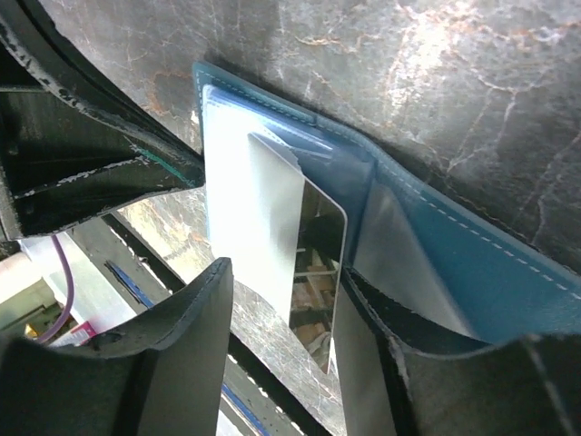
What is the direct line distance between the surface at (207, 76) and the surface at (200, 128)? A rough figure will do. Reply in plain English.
Approximately 2 cm.
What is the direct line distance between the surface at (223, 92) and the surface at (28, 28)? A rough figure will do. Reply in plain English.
Approximately 6 cm.
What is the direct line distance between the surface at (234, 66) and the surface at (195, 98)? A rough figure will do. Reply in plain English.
Approximately 3 cm.
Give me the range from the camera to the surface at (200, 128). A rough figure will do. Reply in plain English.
It's roughly 16 cm from the lens.
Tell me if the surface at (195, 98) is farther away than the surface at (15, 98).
Yes.
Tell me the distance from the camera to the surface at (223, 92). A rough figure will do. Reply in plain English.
It's about 14 cm away.
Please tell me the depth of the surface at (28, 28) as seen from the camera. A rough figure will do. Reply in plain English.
Roughly 10 cm from the viewpoint.
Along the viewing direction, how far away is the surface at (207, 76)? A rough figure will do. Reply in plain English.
Somewhere near 15 cm.
